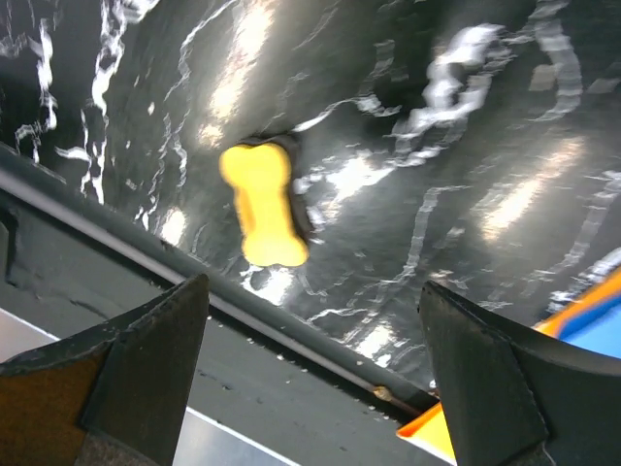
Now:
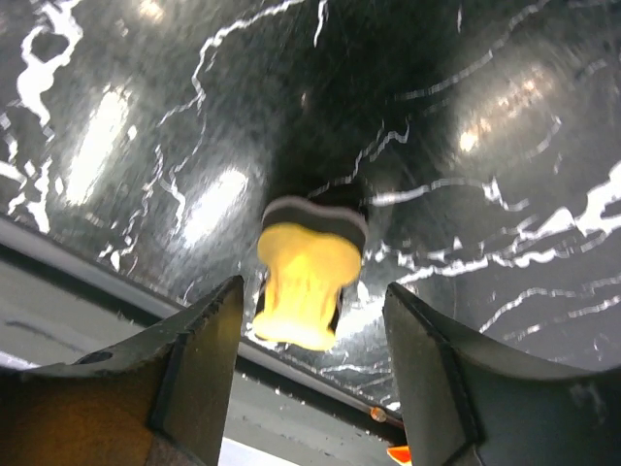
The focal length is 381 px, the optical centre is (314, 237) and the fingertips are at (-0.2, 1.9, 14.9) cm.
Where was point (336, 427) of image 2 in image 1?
[339, 403]
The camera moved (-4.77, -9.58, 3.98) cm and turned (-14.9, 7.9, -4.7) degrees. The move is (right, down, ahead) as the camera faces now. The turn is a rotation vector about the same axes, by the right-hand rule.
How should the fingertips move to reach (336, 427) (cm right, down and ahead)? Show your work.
Same point in image 1: (339, 403)
Lens distortion: small
Without the rotation = (339, 403) rotated by (14.9, -7.9, 4.7) degrees = (277, 294)
Shift in y = 294 - 427 = -133 px
Pixels from centre = 294 - 237 = 57 px
Depth = (focal length · move down - pixels from centre · move ahead) / shift = (381 · (-9.58) - 57 · 3.98) / (-133) = (-3649.98 - 226.86) / (-133) = -3876.84 / (-133) = 29.1 cm
Right of the camera = (x - centre x) · depth / focal length = (336 - 314) · 29.1 / 381 = 1.7 cm
Down from the camera = (y - centre y) · depth / focal length = (427 - 237) · 29.1 / 381 = 14.5 cm
From the fingertips = (right, down, depth) - fingertips = (1.7, 14.5, 29.1) - (-0.2, 1.9, 14.9) = (1.9, 12.6, 14.2) cm
Between the fingers? no
